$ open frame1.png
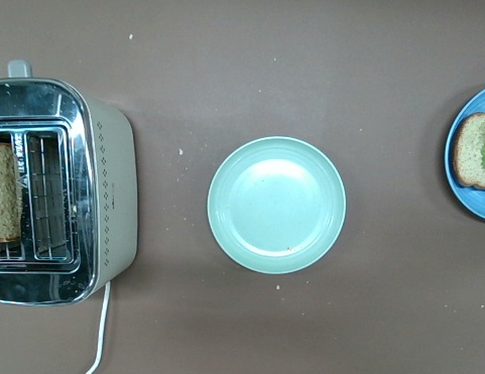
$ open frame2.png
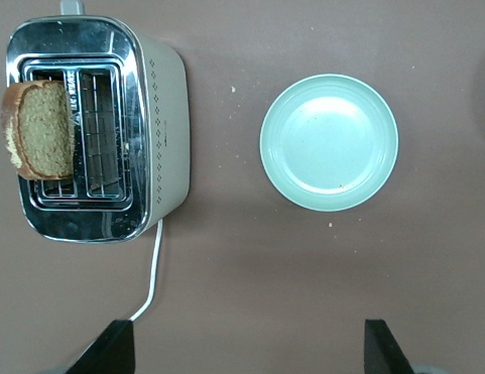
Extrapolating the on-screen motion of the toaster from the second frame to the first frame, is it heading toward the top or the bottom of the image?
the bottom
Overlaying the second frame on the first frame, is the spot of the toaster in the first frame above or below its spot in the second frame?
below
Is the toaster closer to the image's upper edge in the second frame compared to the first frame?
yes
